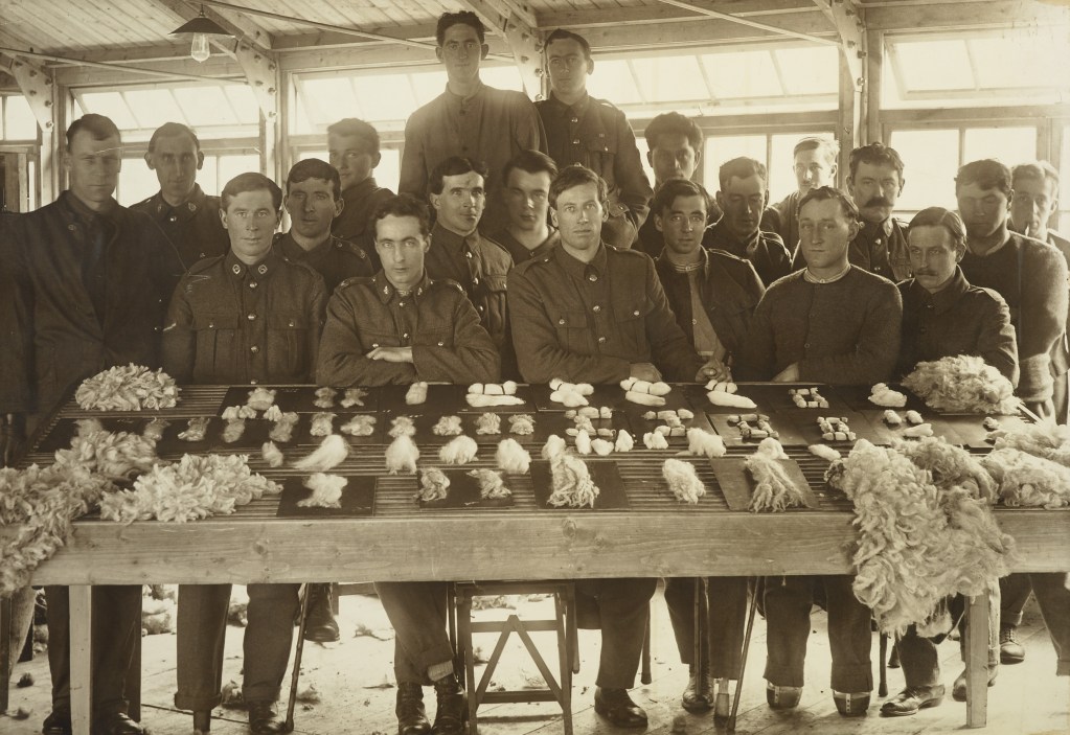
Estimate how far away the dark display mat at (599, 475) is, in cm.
325.6
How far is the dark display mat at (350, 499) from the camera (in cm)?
317.4
